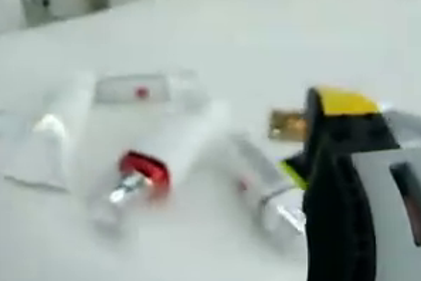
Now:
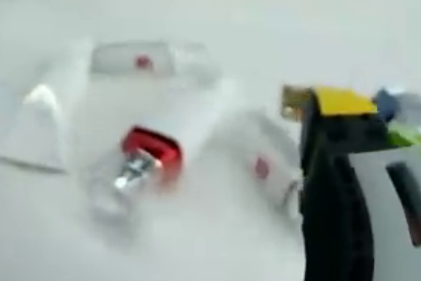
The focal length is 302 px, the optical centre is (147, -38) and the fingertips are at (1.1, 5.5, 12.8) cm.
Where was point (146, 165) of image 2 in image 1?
[139, 182]
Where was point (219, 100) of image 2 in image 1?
[206, 124]
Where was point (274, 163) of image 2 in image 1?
[250, 182]
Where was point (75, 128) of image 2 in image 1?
[78, 152]
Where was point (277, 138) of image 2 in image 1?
[255, 159]
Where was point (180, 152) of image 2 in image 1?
[168, 173]
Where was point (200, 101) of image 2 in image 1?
[188, 125]
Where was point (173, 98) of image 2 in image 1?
[165, 122]
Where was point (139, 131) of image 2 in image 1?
[133, 154]
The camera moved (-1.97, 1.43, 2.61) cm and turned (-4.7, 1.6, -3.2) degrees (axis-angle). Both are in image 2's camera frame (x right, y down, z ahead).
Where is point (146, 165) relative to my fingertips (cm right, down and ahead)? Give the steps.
In image 1: (139, 182)
Lens distortion: too large to triangulate
Depth by eye ≈ 14.6 cm
Right of the camera ≈ -0.1 cm
Down from the camera ≈ 11.7 cm
Offset = (right, down, depth) - fingertips = (-0.1, 11.7, 14.6) - (1.1, 5.5, 12.8) = (-1.2, 6.2, 1.8) cm
Between the fingers? no
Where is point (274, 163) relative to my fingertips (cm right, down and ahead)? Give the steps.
In image 1: (250, 182)
Lens distortion: too large to triangulate
Depth by eye ≈ 13.7 cm
Right of the camera ≈ 7.4 cm
Down from the camera ≈ 11.8 cm
Offset = (right, down, depth) - fingertips = (7.4, 11.8, 13.7) - (1.1, 5.5, 12.8) = (6.3, 6.3, 0.9) cm
Between the fingers? no
